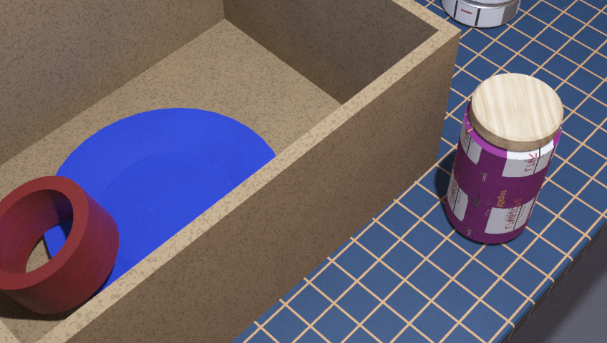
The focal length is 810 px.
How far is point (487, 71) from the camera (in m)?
0.833
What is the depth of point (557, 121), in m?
0.604
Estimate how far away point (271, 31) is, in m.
0.823
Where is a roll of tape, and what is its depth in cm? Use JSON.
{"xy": [74, 258], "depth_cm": 62.1}
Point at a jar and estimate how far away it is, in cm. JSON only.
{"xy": [502, 156], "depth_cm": 60.9}
